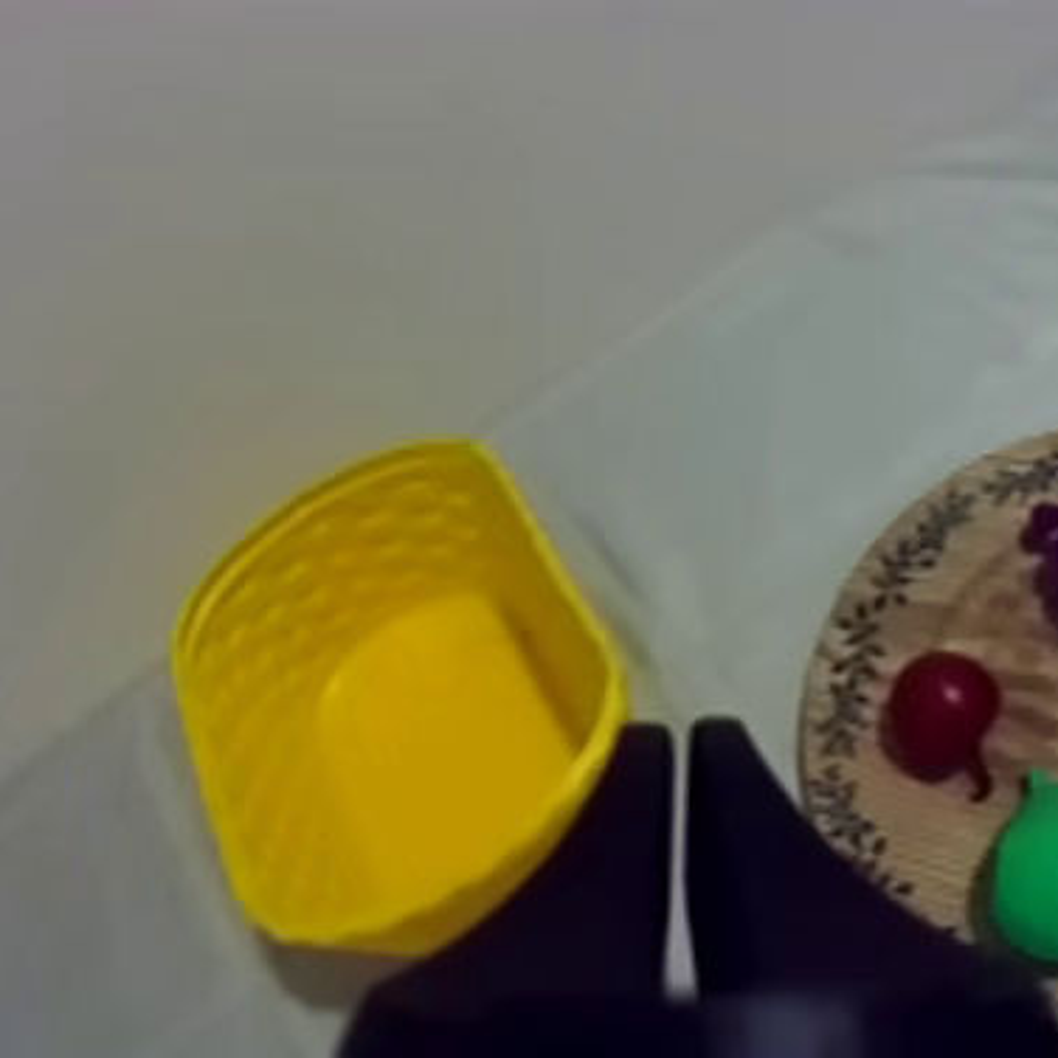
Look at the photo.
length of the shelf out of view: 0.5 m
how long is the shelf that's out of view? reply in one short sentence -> the shelf is 0.5 m long.
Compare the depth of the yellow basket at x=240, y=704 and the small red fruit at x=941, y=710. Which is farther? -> The yellow basket
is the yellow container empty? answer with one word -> yes
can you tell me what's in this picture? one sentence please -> a dark two-fingered gripper is over a pale surface, with an empty yellow basket on the left and a round wooden board holding red, green and purple toy-like produce on the right.
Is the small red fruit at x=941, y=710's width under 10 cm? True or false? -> True
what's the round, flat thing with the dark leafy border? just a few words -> a round wooden board
